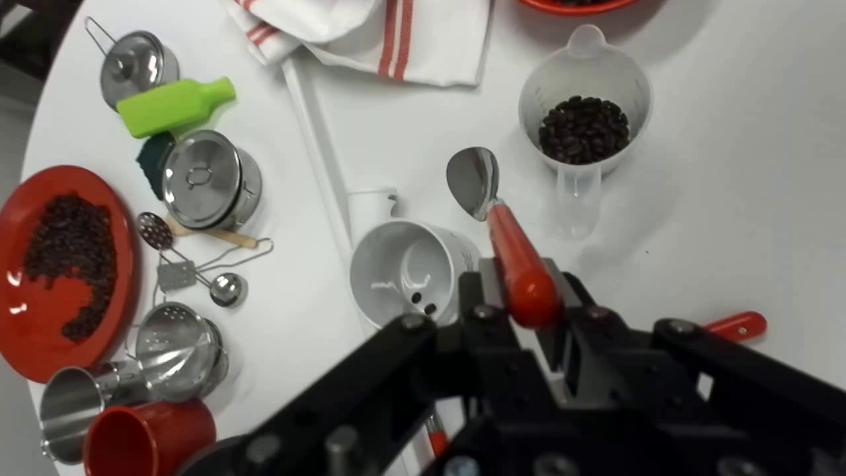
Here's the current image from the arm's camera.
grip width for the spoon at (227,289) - 38 millimeters.
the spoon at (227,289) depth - 508 millimeters.
